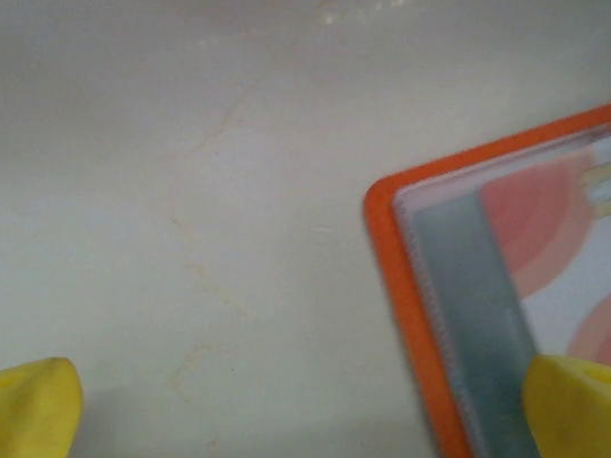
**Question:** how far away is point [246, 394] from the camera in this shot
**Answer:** Approximately 0.110 m.

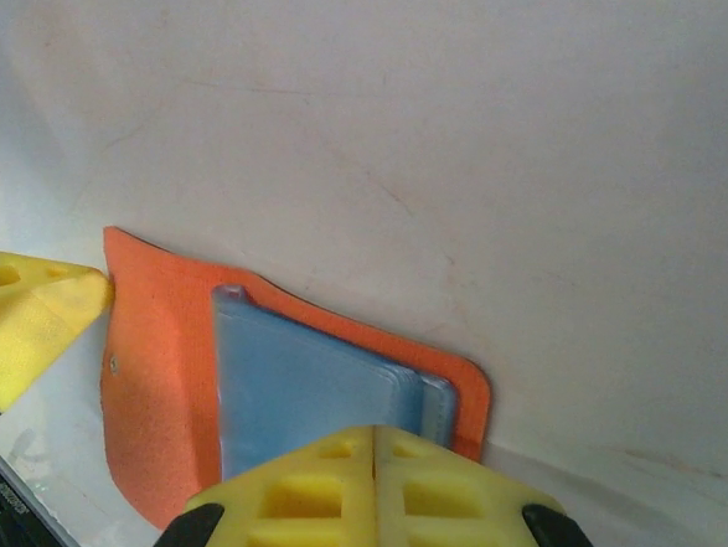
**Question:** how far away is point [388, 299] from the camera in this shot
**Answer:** Approximately 0.106 m.

